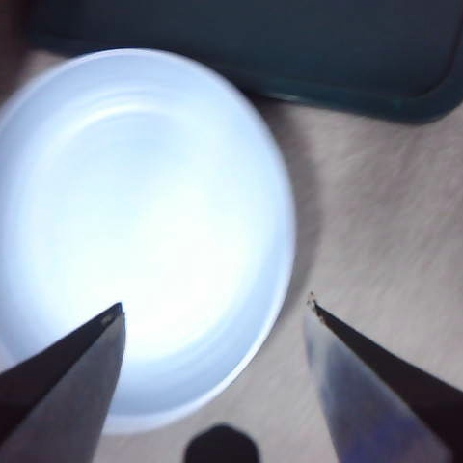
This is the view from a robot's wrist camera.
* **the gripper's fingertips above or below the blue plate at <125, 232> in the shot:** below
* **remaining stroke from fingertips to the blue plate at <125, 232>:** 5 inches
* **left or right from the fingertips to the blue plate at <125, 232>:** left
